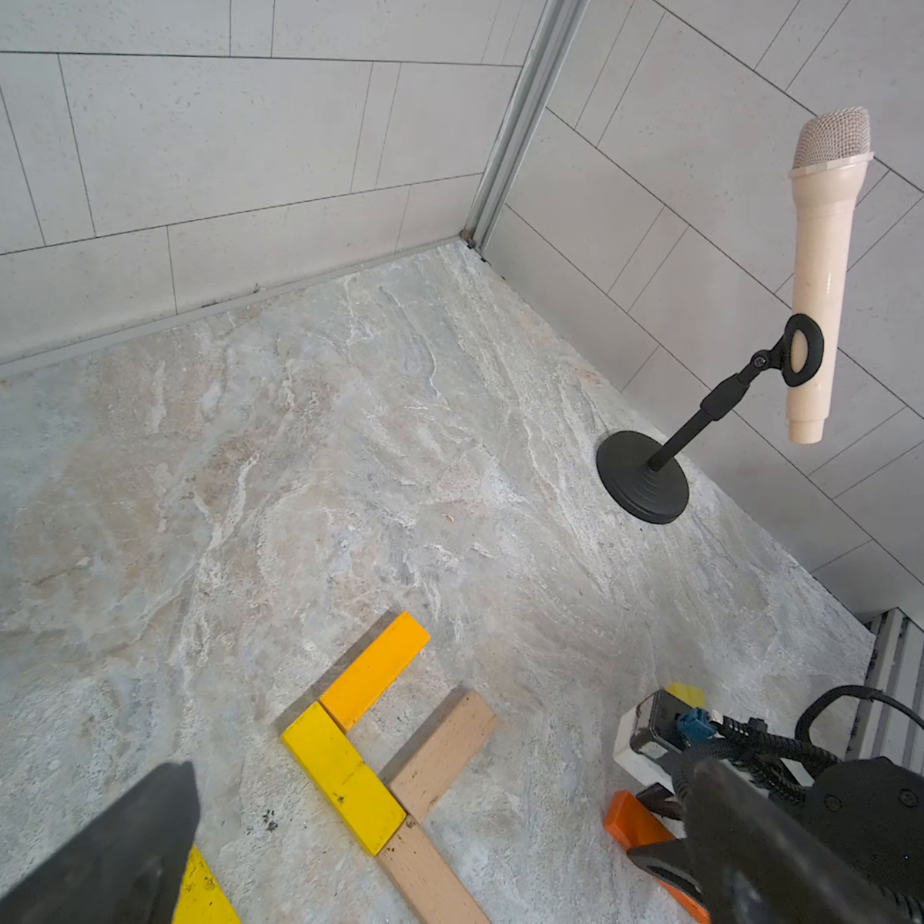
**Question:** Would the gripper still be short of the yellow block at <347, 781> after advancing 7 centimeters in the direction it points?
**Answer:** yes

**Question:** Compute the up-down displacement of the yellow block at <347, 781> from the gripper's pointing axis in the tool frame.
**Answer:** About 21.6 centimeters down.

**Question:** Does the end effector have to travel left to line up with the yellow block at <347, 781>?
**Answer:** yes

